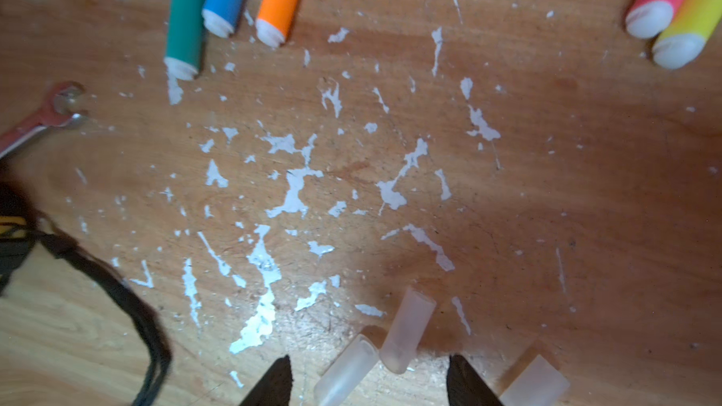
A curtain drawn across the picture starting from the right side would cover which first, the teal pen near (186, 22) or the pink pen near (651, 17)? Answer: The pink pen.
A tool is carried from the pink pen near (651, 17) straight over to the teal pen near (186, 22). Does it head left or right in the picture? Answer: Left.
